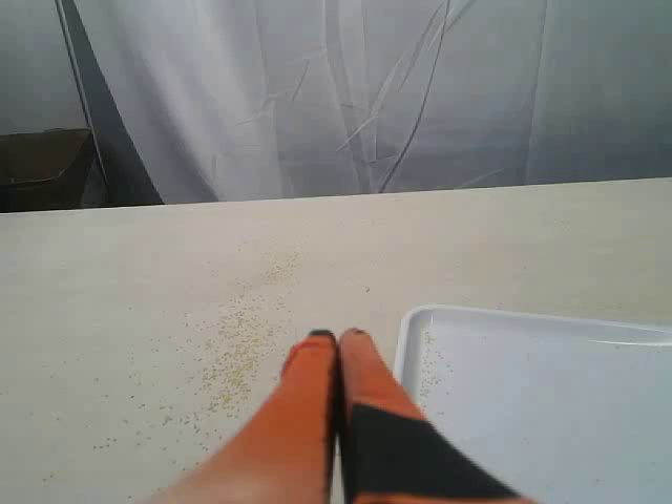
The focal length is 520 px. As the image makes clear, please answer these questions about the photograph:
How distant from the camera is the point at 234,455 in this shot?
69mm

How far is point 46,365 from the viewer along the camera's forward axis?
1.389 feet

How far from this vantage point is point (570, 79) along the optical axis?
76.9cm

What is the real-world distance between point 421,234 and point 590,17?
41.0 cm

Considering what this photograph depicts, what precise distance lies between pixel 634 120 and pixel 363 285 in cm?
56.5

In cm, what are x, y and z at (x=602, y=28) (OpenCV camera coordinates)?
(37.4, -27.9, 73.0)

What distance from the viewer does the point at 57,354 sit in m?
0.435

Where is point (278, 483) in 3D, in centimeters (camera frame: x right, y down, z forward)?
(-0.7, 3.0, 6.2)

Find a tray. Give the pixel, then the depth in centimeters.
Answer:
(546,399), 36.7 centimeters

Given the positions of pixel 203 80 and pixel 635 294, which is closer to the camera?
pixel 635 294

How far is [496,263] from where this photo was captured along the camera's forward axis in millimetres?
536

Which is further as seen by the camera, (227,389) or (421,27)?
(421,27)

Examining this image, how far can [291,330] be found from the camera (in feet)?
1.474

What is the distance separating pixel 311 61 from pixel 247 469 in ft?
2.451

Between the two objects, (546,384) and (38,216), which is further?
(38,216)

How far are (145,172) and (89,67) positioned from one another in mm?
229

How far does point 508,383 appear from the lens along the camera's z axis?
1.252 feet

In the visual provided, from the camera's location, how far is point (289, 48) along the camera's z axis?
74.9 cm
